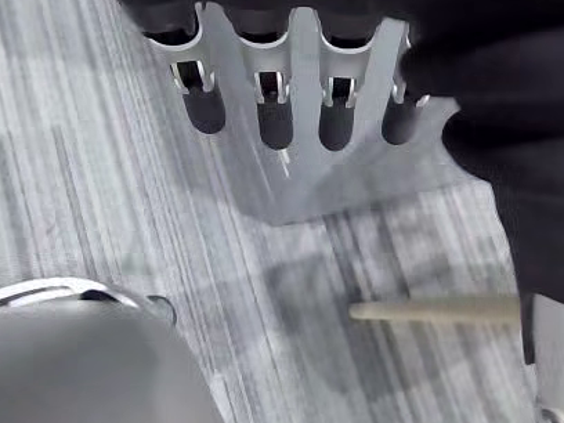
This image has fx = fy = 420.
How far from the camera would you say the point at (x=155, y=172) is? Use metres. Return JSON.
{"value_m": 0.613}
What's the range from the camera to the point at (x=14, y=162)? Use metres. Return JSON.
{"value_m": 0.590}
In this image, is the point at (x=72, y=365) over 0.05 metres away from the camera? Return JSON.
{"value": true}
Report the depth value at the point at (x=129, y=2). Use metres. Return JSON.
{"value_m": 0.100}
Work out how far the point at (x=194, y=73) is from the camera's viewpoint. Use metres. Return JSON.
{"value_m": 0.152}
